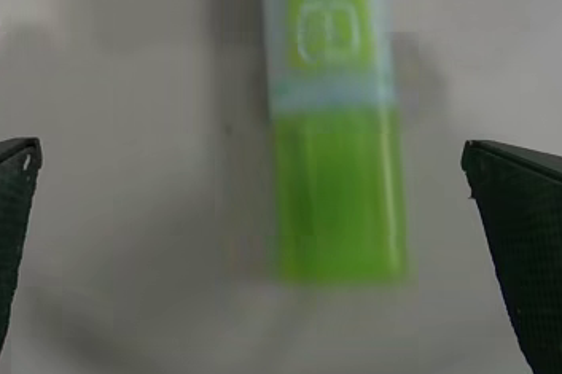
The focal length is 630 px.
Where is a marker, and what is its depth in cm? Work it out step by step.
Location: (330, 109)
Endpoints: (264, 23), (385, 15)
Apparent span = √((385 - 264)² + (23 - 15)²) = 121 px
True span ≈ 2.2 cm
Depth = focal length · true span / apparent span = 630 · 2.2 / 121 = 11.5 cm
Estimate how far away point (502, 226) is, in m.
0.091
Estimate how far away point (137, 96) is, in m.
0.127
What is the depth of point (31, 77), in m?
0.130
